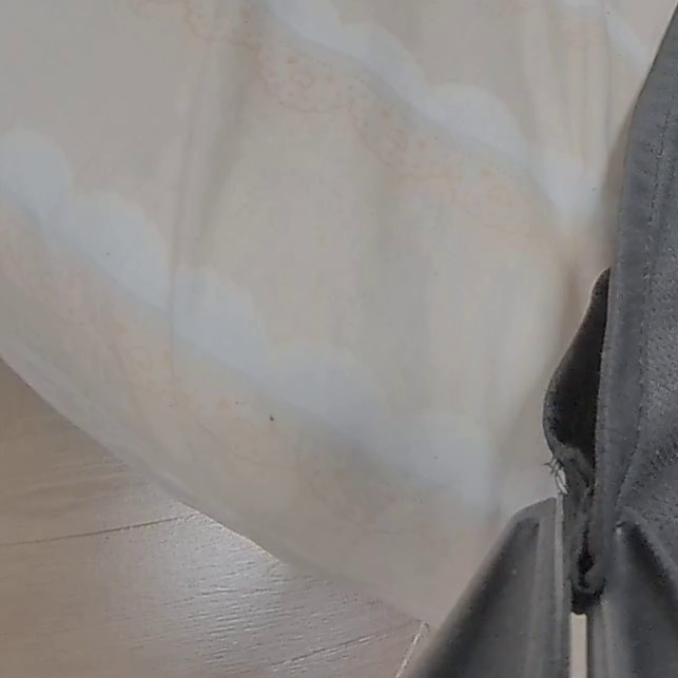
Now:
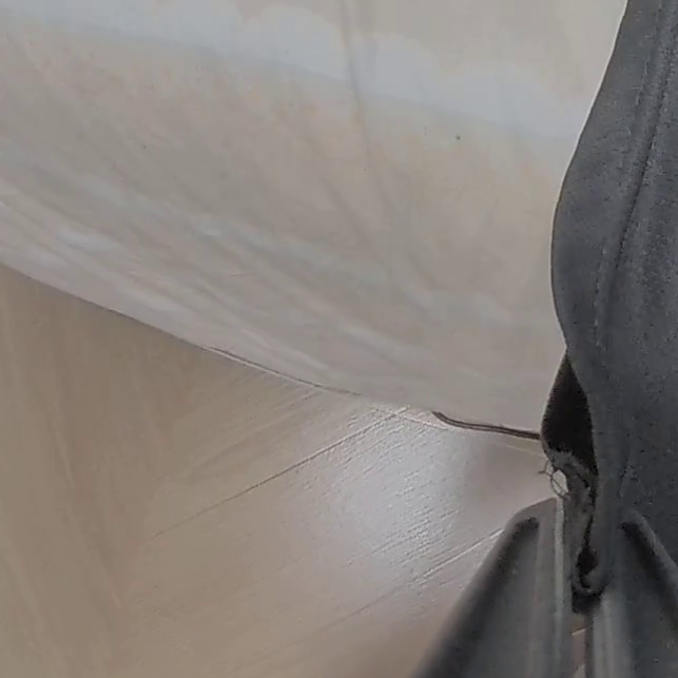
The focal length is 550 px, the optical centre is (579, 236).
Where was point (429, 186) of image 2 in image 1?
[233, 450]
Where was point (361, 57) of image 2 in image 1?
[183, 290]
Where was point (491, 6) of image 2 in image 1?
[350, 266]
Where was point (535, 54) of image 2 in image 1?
[381, 343]
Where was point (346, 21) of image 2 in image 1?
[179, 238]
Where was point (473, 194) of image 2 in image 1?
[279, 474]
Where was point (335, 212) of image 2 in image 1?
[138, 425]
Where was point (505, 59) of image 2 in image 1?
[345, 342]
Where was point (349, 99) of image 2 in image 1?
[161, 335]
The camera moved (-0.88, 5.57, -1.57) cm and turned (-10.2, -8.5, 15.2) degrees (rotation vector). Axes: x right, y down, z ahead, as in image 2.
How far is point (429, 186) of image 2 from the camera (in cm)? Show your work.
Same point in image 1: (233, 450)
Lens distortion: too large to triangulate
Depth ≈ 13.7 cm
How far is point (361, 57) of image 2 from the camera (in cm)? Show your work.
Same point in image 1: (183, 290)
Lens distortion: too large to triangulate
Depth ≈ 12.7 cm
